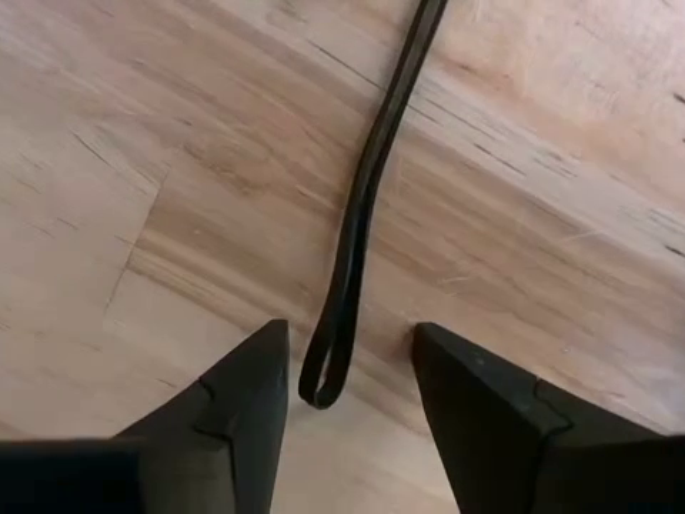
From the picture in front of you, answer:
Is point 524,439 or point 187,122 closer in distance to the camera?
point 524,439

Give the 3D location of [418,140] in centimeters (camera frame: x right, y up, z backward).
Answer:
(1.6, 2.5, -10.1)

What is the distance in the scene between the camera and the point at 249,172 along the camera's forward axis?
0.10m

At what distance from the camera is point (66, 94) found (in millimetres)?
95

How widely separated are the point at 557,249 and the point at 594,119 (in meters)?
0.03

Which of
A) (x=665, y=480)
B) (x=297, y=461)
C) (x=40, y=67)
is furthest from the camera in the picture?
(x=297, y=461)

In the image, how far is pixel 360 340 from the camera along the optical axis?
110 millimetres

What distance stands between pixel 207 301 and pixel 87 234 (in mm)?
31

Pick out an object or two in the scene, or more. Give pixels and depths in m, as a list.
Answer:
- dark strap (354, 230): 0.102 m

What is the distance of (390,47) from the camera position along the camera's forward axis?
97 mm

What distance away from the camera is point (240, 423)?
6.1 centimetres

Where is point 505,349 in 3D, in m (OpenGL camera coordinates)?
(0.039, -0.022, -0.112)

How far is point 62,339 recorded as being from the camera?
0.11 meters

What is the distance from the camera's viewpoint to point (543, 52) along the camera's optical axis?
0.324ft

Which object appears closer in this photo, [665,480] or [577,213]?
[665,480]

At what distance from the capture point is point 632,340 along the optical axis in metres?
0.11

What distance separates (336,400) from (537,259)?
0.06 m

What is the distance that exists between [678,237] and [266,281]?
0.10m
